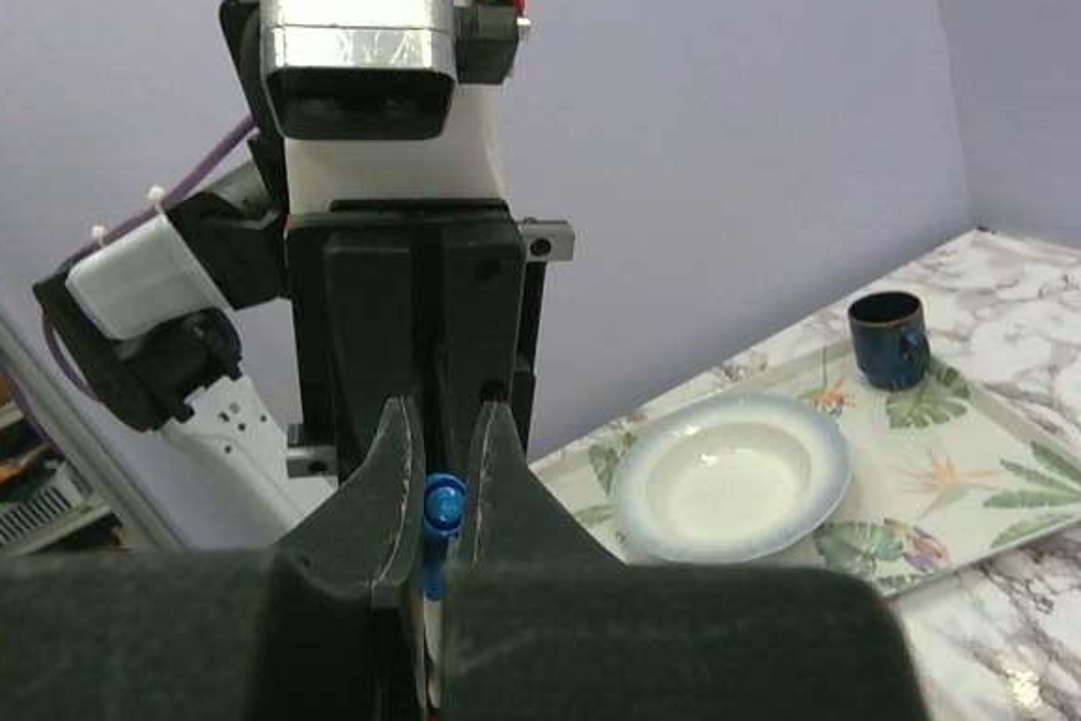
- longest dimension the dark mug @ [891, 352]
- Approximately 9.2 cm.
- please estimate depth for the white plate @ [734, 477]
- Approximately 65.4 cm.
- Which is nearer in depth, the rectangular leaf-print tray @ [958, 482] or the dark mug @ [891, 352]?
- The rectangular leaf-print tray.
